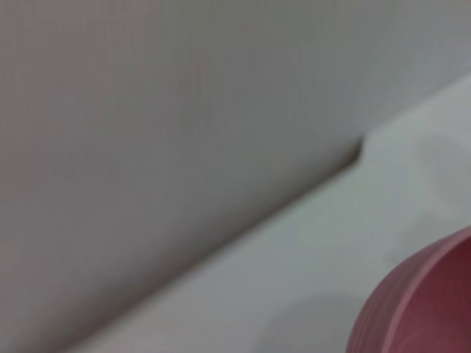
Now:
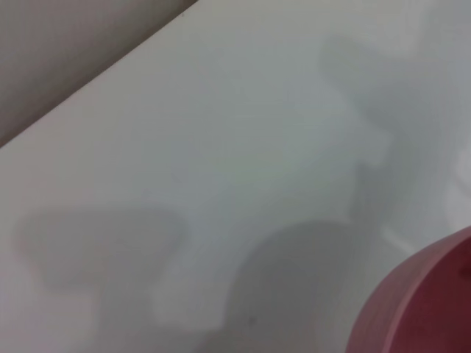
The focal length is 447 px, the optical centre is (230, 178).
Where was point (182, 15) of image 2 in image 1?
[341, 182]
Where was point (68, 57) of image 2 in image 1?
[243, 211]
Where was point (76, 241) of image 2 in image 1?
out of view
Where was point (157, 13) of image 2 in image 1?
[316, 180]
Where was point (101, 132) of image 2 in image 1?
[268, 279]
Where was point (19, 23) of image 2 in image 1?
[219, 180]
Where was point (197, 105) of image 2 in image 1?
[359, 264]
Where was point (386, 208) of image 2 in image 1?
out of view
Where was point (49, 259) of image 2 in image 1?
out of view
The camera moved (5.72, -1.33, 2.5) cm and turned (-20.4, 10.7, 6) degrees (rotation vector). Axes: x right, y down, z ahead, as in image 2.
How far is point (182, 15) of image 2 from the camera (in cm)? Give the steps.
Same point in image 1: (341, 182)
Lens distortion: small
With the camera's turn undone = (341, 182) rotated by (20.4, -10.7, -6) degrees = (250, 10)
Shift in x = 250 − 182 = 68 px
Pixels from centre = 250 − 230 = 20 px
Depth = (focal length × move right − pixels from centre × move ahead) ÷ shift = (447 × 5.72 − 20 × 2.5) ÷ 68 = (2556.84 − 50) ÷ 68 = 2506.84 ÷ 68 = 36.9 cm
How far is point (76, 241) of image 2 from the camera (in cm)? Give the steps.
Same point in image 1: out of view, so can't triangulate
Estimated depth ≈ 28.4 cm
